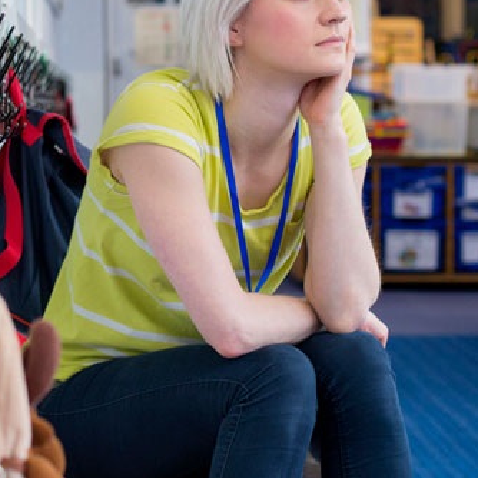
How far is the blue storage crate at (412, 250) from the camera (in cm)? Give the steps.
Edge pixels: (381, 247), (443, 247)
Actual span ≈ 32.3 cm
Span in pixels = 443 − 381 = 62 px
Focal length ≈ 1280 px
Depth = focal length × actual span ÷ span in pixels = 1280 × 32.3 ÷ 62 = 666.8 cm
